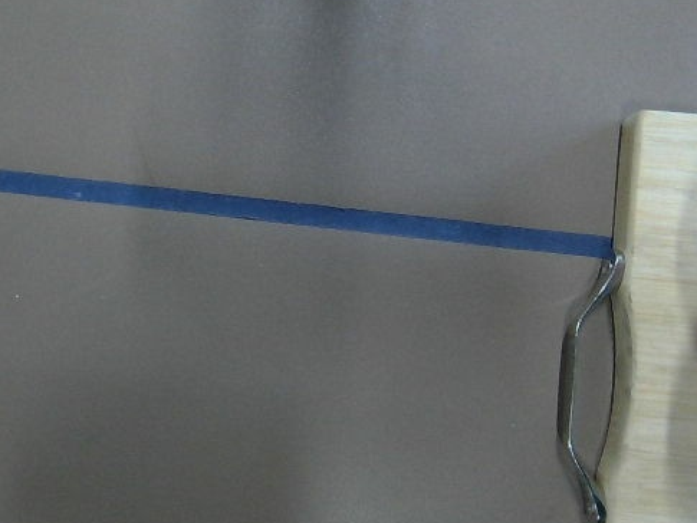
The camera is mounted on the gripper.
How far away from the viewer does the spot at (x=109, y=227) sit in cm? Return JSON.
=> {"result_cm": 29.2}
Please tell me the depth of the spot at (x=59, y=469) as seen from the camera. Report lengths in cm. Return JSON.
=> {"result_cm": 28.7}
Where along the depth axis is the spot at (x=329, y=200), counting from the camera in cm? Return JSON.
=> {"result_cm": 29.8}
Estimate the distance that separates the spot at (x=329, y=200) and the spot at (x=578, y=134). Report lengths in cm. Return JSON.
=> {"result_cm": 11.6}
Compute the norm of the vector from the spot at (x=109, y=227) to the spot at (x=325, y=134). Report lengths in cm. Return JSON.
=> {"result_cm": 10.5}
